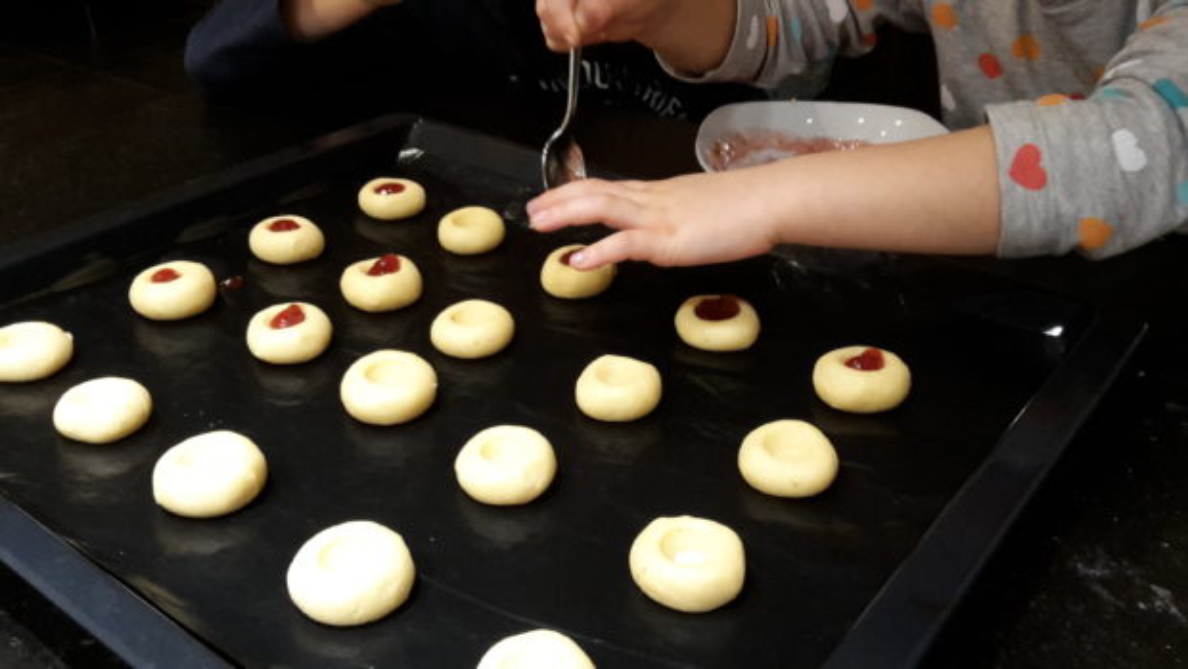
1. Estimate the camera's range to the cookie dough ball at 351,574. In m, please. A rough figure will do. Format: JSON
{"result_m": 0.59}
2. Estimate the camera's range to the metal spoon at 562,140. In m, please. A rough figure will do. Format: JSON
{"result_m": 0.84}
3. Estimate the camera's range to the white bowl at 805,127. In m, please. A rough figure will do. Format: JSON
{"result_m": 0.87}
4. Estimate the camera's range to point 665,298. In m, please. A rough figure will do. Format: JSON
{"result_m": 0.78}
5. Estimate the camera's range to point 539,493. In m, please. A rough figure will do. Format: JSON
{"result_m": 0.65}
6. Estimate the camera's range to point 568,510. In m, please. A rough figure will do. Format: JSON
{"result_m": 0.64}
